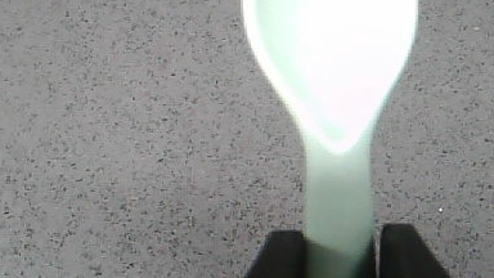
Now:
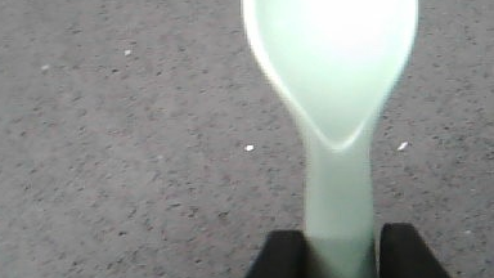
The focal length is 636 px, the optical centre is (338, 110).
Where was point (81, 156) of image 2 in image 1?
[476, 69]
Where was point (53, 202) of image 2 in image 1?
[448, 100]
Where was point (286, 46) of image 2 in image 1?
moved
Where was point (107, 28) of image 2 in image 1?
out of view
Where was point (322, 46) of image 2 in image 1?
moved
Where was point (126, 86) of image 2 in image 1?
out of view
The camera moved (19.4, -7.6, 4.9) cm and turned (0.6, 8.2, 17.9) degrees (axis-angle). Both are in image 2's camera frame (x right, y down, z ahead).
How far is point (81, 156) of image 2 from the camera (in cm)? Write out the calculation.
Match in image 1: (476, 69)
Lens distortion: small
Without the rotation = (476, 69) rotated by (-0.6, -8.2, -17.9) degrees = (367, 51)
Parallax in x = 367 - 81 = 286 px
Pixels from centre = 367 - 338 = 29 px
Depth = (focal length · move right - pixels from centre · move ahead) / parallax = (636 · 19.4 - 29 · 4.9) / 286 = (12338.4 - 142.1) / 286 = 12196.3 / 286 = 42.6 cm
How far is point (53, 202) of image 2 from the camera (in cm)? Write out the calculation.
Match in image 1: (448, 100)
Lens distortion: small
Without the rotation = (448, 100) rotated by (-0.6, -8.2, -17.9) degrees = (350, 88)
Parallax in x = 350 - 53 = 297 px
Pixels from centre = 350 - 338 = 12 px
Depth = (focal length · move right - pixels from centre · move ahead) / parallax = (636 · 19.4 - 12 · 4.9) / 297 = (12338.4 - 58.8) / 297 = 12279.6 / 297 = 41.3 cm
